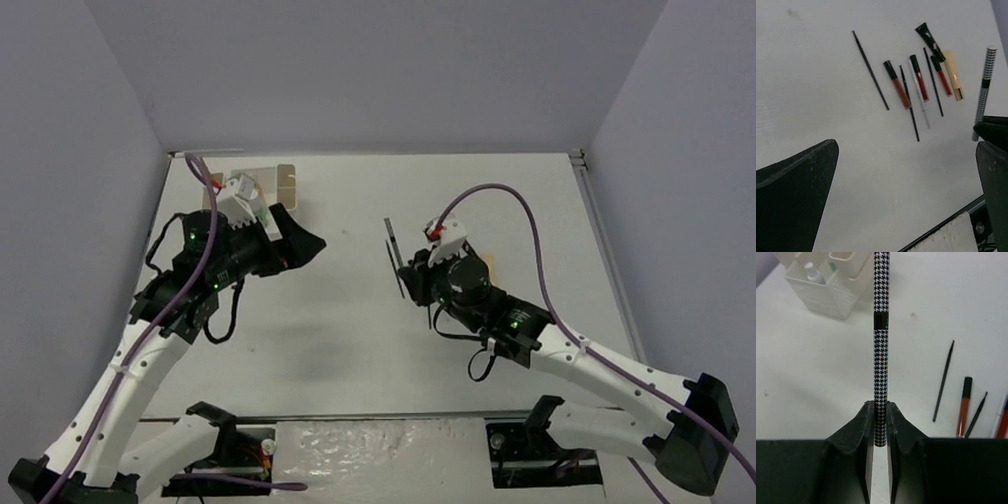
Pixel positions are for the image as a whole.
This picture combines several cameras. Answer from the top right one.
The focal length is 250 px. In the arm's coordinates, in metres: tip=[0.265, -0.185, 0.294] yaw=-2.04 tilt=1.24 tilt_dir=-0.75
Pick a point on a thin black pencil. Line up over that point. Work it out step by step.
Thin black pencil: at (870, 70)
Where the gripper would land: (792, 165)
Error right in the picture: about 0.110 m
Error up in the picture: about 0.179 m
Picture right, in the arm's axes = (cos(yaw), sin(yaw)) = (cos(-2.04), sin(-2.04)) = (-0.452, -0.892)
Picture up, in the arm's axes = (-sin(yaw), cos(yaw)) = (0.892, -0.452)
Move = error right * picture right + error up * picture up = 0.110 * (-0.452, -0.892) + 0.179 * (0.892, -0.452) = (0.110, -0.179) m
Goal = tip + move = (0.265, -0.185) + (0.110, -0.179) = (0.375, -0.364) m
Length of the move = sqrt(0.110^2 + (-0.179)^2) = 0.210 m
Lined up before moving (within 0.02 m)? 0.210 >= 0.02, so no
